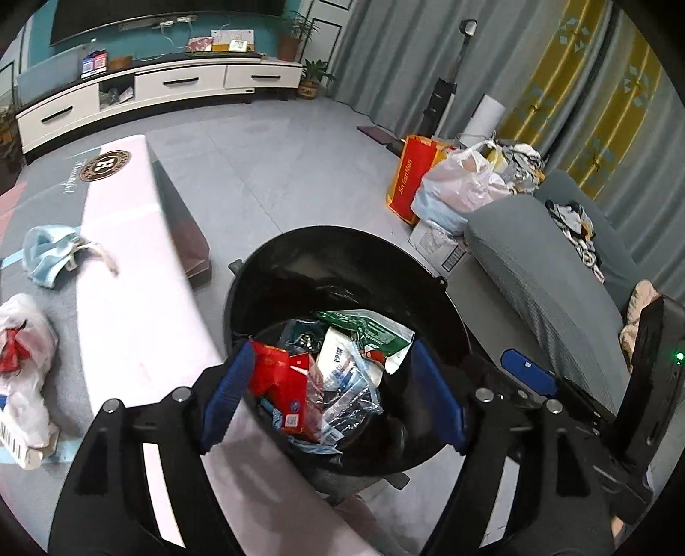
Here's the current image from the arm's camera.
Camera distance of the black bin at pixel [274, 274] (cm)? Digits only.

24.1

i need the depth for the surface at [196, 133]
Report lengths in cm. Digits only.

110.3

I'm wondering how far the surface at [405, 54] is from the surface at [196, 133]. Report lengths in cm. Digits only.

160.6

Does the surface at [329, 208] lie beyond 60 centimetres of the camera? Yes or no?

yes

